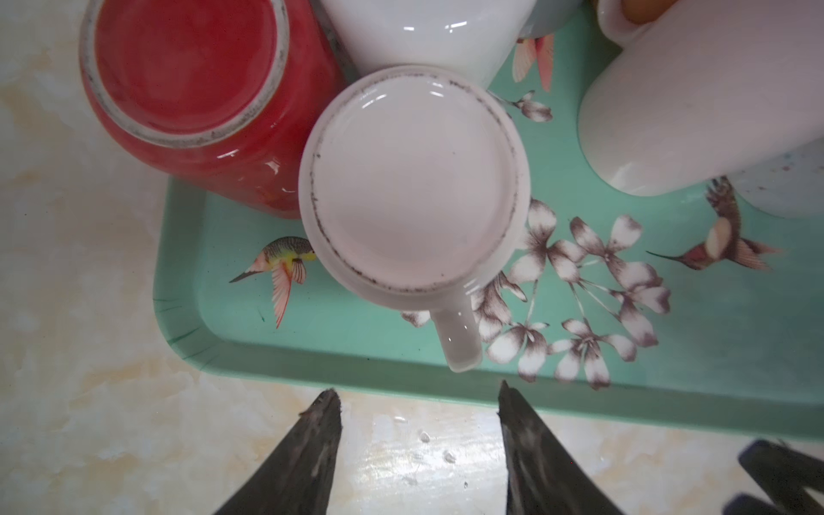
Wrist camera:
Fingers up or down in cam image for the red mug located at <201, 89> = up
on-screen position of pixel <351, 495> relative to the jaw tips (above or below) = below
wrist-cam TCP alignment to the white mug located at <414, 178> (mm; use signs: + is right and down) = (-1, -63)
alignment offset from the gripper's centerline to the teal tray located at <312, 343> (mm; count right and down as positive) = (-64, 41)
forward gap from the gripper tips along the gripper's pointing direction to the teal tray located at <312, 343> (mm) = 71
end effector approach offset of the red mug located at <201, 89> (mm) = 40
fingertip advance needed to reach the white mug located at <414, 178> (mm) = 35
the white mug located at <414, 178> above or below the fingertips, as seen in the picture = above
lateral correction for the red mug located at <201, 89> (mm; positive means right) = -68
